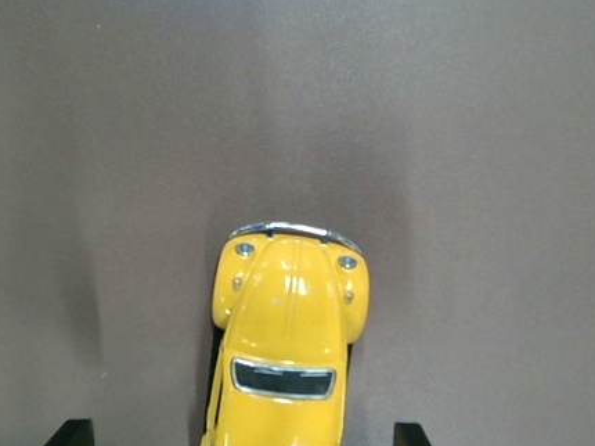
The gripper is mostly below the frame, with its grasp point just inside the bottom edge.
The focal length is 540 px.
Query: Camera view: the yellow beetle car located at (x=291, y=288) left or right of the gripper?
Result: right
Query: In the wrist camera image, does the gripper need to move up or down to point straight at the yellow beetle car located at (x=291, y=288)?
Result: up
